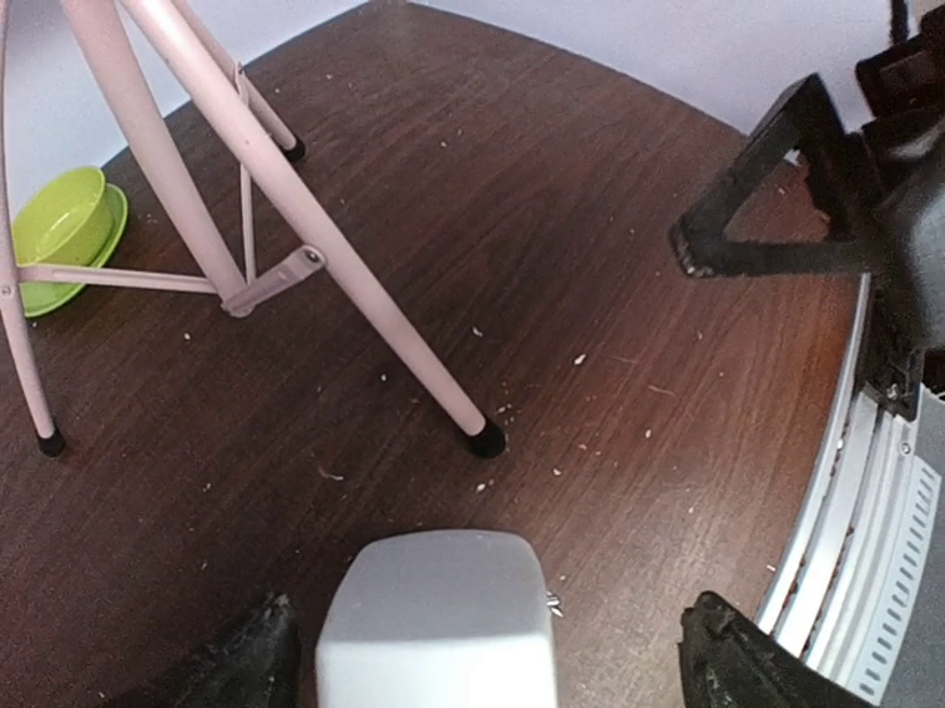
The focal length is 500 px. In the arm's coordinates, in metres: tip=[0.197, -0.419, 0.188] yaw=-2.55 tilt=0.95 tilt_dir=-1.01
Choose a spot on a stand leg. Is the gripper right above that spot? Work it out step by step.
Stand leg: pixel (198, 77)
Spot straight below the gripper: (491, 626)
Error right in the picture ~ -0.096 m
Error up in the picture ~ 0.138 m
Picture right, in the arm's axes = (cos(yaw), sin(yaw)) = (cos(-2.55), sin(-2.55)) = (-0.830, -0.558)
Picture up, in the arm's axes = (-sin(yaw), cos(yaw)) = (0.558, -0.830)
Move = error right * picture right + error up * picture up = -0.096 * (-0.830, -0.558) + 0.138 * (0.558, -0.830) = (0.157, -0.061) m
Target = tip + move = (0.197, -0.419) + (0.157, -0.061) = (0.354, -0.480) m
Length of the move = sqrt(0.157**2 + (-0.061)**2) = 0.168 m
Lined up (within 0.02 m)? 0.168 >= 0.02, so no
